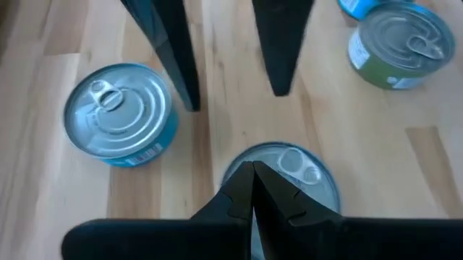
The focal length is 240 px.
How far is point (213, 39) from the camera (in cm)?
25.4
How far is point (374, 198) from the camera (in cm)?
19.4
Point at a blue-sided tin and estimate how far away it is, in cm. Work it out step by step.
Position in the image: (121, 116)
Edge pixels: (68, 135), (171, 99)
Span in the image = √((171 - 68)² + (135 - 99)²) = 109 px
Physical span ≈ 8.2 cm
Distance from the camera = focal length · physical span / span in the image = 240 · 8.2 / 109 = 18.1 cm
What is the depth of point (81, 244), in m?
0.04
